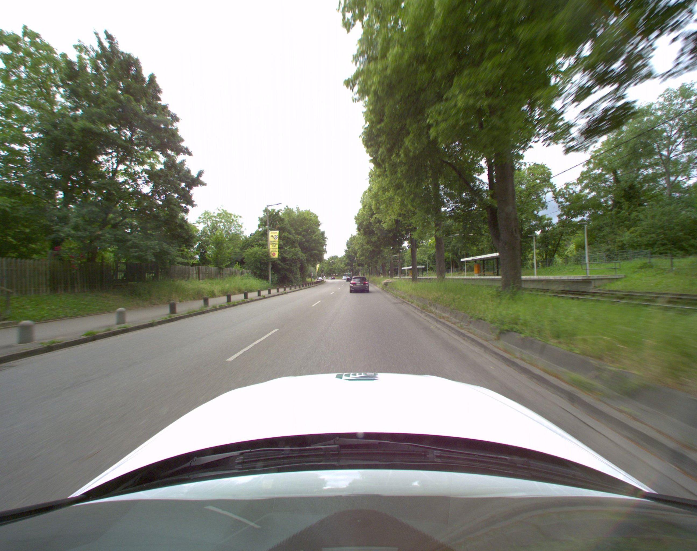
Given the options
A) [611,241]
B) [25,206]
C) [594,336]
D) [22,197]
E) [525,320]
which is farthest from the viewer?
[611,241]

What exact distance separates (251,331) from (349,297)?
36.7 feet

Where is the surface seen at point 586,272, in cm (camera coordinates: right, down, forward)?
(1914, -9, 2141)

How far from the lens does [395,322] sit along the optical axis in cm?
850

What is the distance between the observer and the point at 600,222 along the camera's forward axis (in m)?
29.5

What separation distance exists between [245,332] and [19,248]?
17242 millimetres

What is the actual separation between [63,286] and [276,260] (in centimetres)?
2490

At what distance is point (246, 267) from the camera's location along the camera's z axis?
3458cm

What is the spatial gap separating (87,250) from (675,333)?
19.8 m

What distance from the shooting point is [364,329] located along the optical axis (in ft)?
24.3

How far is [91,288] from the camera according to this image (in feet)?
43.9

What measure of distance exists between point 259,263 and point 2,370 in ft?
96.5

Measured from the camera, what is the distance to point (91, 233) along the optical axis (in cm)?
1247

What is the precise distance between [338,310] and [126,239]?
11491mm

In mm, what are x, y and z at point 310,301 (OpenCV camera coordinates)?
(-2736, 1696, 16510)

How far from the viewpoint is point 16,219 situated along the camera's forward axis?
1473cm

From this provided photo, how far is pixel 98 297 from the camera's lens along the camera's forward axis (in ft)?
41.3

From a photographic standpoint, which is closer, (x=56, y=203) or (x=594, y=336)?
(x=594, y=336)

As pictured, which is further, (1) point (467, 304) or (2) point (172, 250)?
(2) point (172, 250)

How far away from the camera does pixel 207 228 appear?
1580 inches

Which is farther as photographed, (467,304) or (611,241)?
(611,241)

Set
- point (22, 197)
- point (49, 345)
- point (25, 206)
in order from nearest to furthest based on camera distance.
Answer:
point (49, 345), point (22, 197), point (25, 206)

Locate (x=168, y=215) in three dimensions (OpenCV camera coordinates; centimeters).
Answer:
(-1019, -319, 1438)
